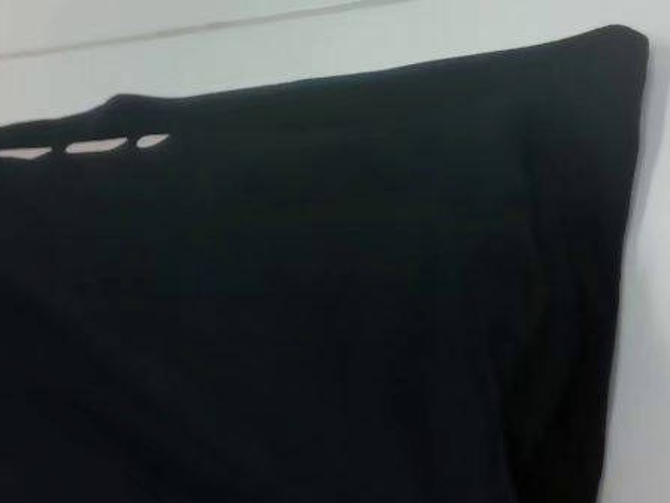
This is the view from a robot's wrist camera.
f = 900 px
Operator: How far does the point at (520, 275) lie from the point of view of this shot? No need to be exact.
Robot: roughly 287 mm
Operator: Could you tell me how far apart the point at (169, 341) and the point at (149, 444) really are? No need to be exact.
Robot: roughly 42 mm
Operator: Tell me the distance from the viewpoint to the point at (215, 51). No need to be exact.
Robot: roughly 444 mm
Operator: Quick one: depth of the point at (124, 247)? No need to be exact.
Robot: roughly 371 mm
Operator: If I'm looking through this camera, how far away is the point at (149, 444)? No need to be exact.
Robot: roughly 303 mm
Operator: Depth estimate for the point at (169, 341), please. No need to be exact.
Robot: roughly 330 mm
Operator: Is it more than 770 mm from the camera to the point at (633, 20)? True or false?
Robot: false
